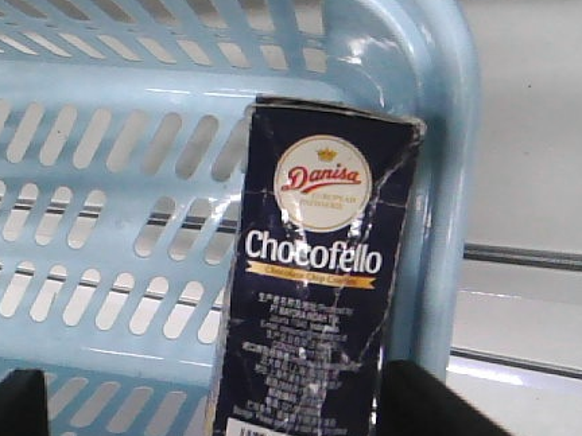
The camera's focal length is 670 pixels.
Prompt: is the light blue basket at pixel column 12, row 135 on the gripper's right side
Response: nope

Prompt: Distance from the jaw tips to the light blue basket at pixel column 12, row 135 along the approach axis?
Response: 23.9 centimeters

